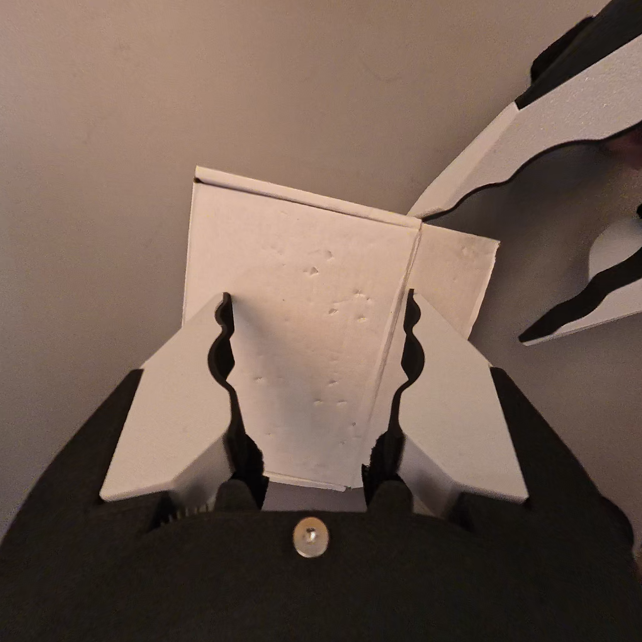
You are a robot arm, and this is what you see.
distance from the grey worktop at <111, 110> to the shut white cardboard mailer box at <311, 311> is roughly one hundred sixty-four millimetres
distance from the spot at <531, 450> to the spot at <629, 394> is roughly two hundred forty-two millimetres
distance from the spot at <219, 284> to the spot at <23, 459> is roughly two hundred thirty-four millimetres
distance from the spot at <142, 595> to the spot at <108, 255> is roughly two hundred five millimetres
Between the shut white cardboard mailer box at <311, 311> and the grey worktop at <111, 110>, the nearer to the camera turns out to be the shut white cardboard mailer box.
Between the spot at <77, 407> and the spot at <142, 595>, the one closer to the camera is the spot at <142, 595>.
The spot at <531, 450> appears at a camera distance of sixty-seven millimetres.
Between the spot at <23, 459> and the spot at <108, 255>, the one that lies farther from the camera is the spot at <23, 459>.
